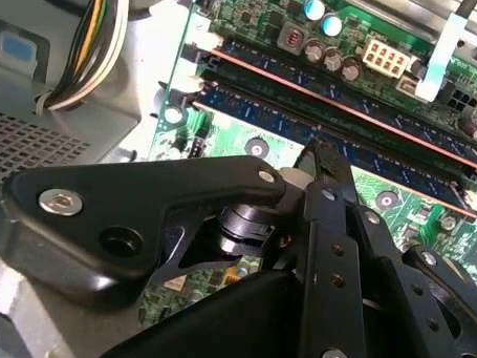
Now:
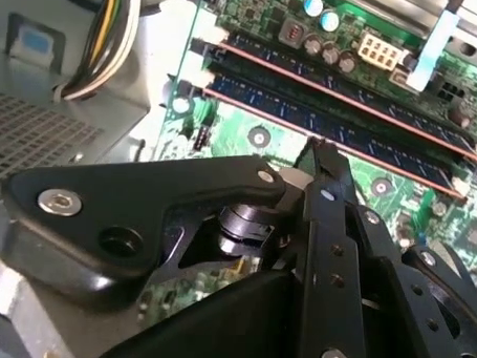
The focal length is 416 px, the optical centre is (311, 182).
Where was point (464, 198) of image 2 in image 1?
[475, 213]
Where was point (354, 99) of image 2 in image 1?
[358, 109]
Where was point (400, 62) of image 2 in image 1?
[408, 69]
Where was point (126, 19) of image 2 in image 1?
[113, 24]
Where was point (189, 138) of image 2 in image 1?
[182, 150]
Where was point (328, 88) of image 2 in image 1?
[330, 98]
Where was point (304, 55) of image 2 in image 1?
[304, 61]
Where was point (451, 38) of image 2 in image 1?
[460, 42]
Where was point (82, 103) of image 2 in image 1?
[67, 114]
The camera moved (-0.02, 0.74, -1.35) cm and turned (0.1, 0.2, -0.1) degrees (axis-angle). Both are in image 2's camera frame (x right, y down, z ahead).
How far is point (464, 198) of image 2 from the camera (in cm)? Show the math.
Same point in image 1: (475, 213)
Lens distortion: small
Without the rotation = (475, 213) rotated by (-0.1, -0.2, 0.1) degrees = (473, 214)
Shift in y = 214 - 198 = 16 px
Pixels from centre = 214 - 182 = 32 px
Depth = (focal length × move down - pixels from centre × move ahead) / shift = (416 × 0.74 - 32 × (-1.35)) / 16 = (307.84 - (-43.2)) / 16 = 351.04 / 16 = 21.9 cm
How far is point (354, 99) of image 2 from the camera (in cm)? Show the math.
Same point in image 1: (358, 109)
Lens distortion: small
Without the rotation = (358, 109) rotated by (-0.1, -0.2, 0.1) degrees = (357, 110)
Shift in y = 110 - 99 = 11 px
Pixels from centre = 110 - 182 = -72 px
Depth = (focal length × move down - pixels from centre × move ahead) / shift = (416 × 0.74 - (-72) × (-1.35)) / 11 = (307.84 - 97.2) / 11 = 210.64 / 11 = 19.1 cm
